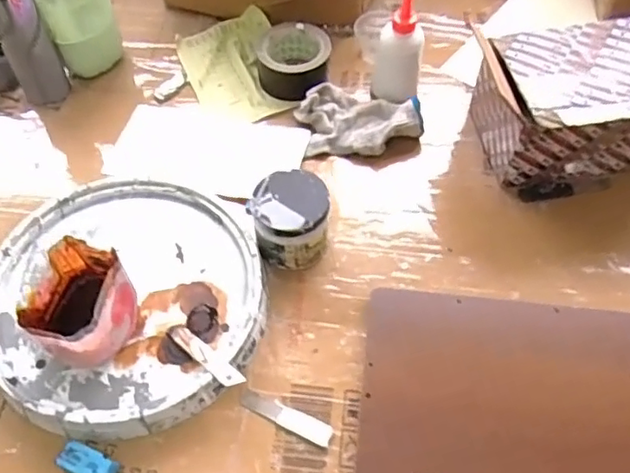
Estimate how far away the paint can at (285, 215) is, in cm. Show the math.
Edges: (291, 169), (291, 269)
True size across the line of sight ≈ 11.0 cm
Size in the image = 269 - 169 = 100 px
Focal length ≈ 580 px
Distance = focal length * true size / size in the image = 580 * 11.0 / 100 = 63.8 cm
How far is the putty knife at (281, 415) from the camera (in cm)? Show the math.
Edges: (241, 394), (330, 439)
True size across the line of sight ≈ 9.7 cm
Size in the image = sqrt((330 - 241)^2 + (439 - 394)^2) = 100 px
Distance = focal length * true size / size in the image = 580 * 9.7 / 100 = 56.3 cm
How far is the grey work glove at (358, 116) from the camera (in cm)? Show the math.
Edges: (295, 119), (421, 116)
True size across the line of sight ≈ 16.2 cm
Size in the image = sqrt((421 - 295)^2 + (119 - 116)^2) = 126 px
Distance = focal length * true size / size in the image = 580 * 16.2 / 126 = 74.6 cm
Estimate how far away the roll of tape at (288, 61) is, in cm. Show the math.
Edges: (293, 22), (293, 101)
True size across the line of sight ≈ 10.6 cm
Size in the image = 101 - 22 = 79 px
Distance = focal length * true size / size in the image = 580 * 10.6 / 79 = 77.8 cm
